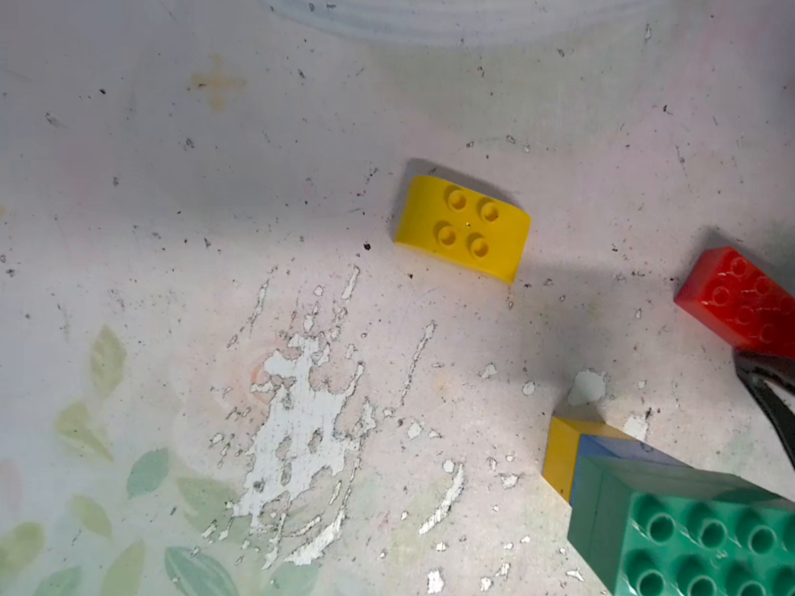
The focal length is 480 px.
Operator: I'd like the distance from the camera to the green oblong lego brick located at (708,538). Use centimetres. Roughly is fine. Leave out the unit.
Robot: 14
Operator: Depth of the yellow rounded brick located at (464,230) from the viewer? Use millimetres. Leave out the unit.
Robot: 223
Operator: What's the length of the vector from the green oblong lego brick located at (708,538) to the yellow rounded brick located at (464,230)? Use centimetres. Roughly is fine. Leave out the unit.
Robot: 15
